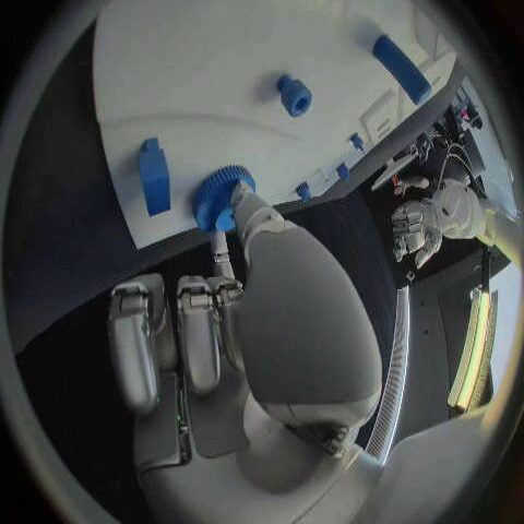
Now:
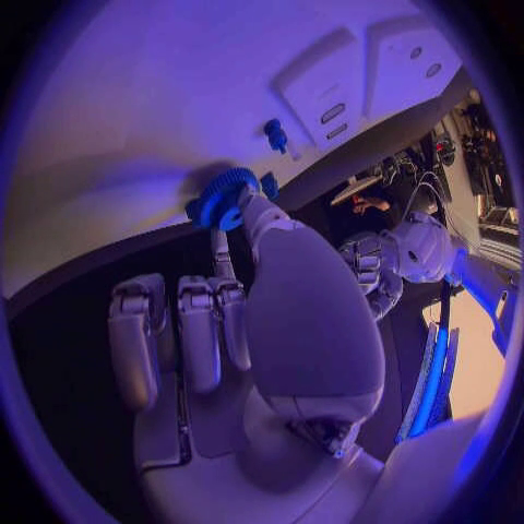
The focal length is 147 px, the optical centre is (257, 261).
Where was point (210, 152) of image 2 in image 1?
[325, 152]
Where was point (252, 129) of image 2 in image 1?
[344, 139]
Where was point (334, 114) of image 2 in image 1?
[382, 125]
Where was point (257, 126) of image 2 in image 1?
[346, 138]
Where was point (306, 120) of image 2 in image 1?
[369, 132]
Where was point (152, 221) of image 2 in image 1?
[277, 196]
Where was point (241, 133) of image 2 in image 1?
[340, 142]
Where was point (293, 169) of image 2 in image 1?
[353, 160]
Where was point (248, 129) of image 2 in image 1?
[343, 140]
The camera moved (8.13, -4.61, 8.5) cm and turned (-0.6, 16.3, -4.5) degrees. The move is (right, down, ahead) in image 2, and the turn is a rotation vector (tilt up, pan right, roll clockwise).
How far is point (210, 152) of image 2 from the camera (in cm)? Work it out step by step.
Match in image 1: (325, 152)
Lens distortion: too large to triangulate
Estimated depth ~ 9.0 cm
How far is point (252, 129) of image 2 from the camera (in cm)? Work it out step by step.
Match in image 1: (344, 139)
Lens distortion: too large to triangulate
Estimated depth ~ 8.9 cm
